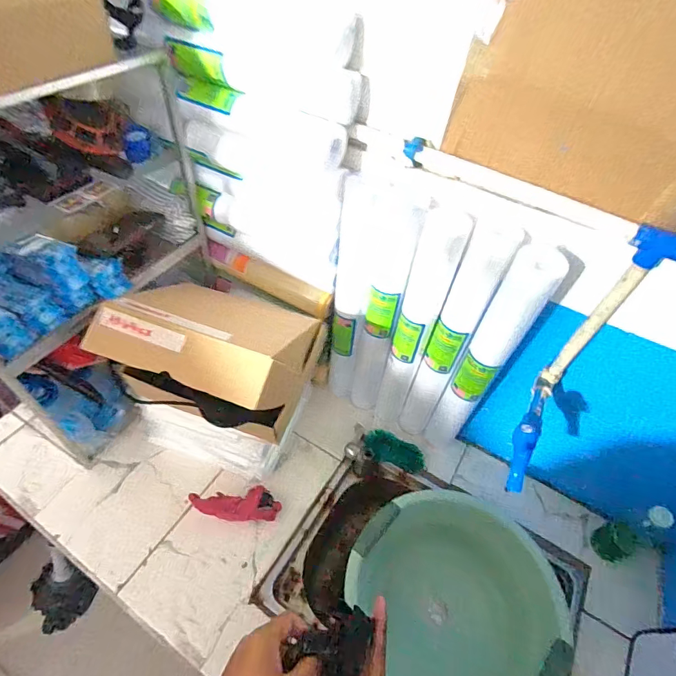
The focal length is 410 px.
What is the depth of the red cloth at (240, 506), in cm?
75.7
